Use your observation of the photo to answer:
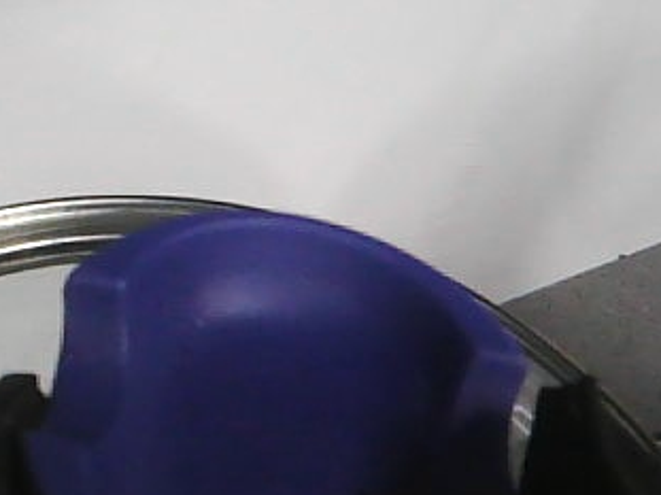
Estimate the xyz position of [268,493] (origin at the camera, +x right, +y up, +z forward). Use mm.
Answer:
(-7, -26, 116)

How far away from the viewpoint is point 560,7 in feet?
1.571

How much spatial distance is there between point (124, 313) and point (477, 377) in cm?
4.1

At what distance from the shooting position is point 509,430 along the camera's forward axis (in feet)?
0.354

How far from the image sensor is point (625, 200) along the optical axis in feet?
1.959

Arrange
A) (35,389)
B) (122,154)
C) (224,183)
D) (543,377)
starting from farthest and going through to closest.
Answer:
1. (224,183)
2. (122,154)
3. (543,377)
4. (35,389)

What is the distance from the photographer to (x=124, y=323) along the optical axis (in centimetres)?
12.0

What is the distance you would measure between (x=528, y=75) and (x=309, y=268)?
37.7 centimetres

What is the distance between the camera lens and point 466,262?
543 millimetres

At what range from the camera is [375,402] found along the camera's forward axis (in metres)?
0.127

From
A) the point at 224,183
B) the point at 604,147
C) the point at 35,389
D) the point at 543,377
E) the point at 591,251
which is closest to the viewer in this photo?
the point at 35,389

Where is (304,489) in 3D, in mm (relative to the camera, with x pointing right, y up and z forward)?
(-3, -26, 117)

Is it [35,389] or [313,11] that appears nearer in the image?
[35,389]

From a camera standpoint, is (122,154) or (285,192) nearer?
(122,154)

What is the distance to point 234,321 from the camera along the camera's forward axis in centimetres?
13.1

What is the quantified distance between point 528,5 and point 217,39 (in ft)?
0.520

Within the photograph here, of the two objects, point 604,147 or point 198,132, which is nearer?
point 198,132

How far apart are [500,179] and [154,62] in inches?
8.41

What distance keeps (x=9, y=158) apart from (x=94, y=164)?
33 mm

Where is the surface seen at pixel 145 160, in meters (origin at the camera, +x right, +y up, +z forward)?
(-0.070, 0.033, 0.393)

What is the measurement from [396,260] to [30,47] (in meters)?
0.239

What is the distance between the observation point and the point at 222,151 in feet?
1.349

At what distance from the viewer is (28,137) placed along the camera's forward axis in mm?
358
